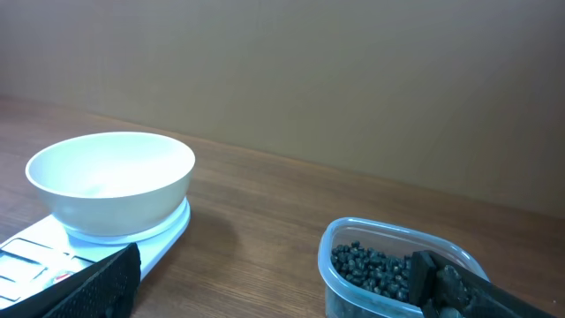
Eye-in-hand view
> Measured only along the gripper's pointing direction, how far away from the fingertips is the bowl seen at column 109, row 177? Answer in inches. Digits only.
10.5
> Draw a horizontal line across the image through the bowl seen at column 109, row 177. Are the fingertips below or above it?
below
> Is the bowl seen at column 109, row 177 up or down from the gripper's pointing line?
down
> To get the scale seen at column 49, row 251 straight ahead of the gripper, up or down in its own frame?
down
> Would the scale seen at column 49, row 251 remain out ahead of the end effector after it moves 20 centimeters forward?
no
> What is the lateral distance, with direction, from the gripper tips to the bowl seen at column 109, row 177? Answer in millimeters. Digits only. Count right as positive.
-233
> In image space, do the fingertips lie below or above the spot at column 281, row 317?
above
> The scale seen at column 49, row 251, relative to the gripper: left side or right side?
left
